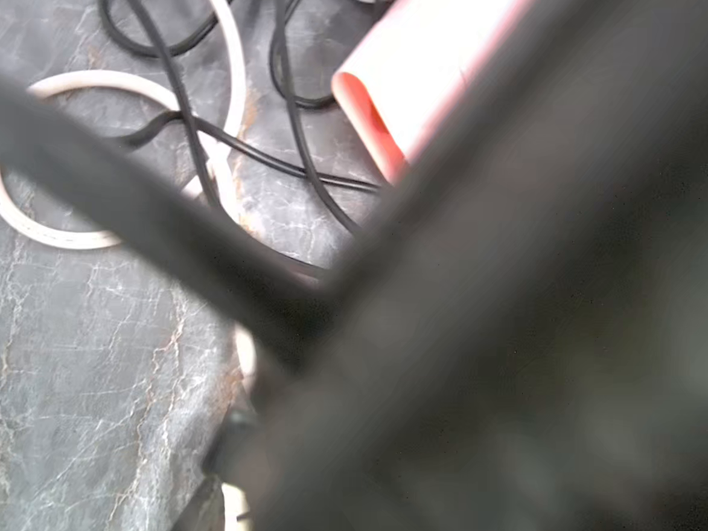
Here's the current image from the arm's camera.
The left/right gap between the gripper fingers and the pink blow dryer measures 4.6 cm to the right.
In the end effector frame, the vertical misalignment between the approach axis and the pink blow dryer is 7.1 cm up.
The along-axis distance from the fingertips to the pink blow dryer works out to 14.2 cm.
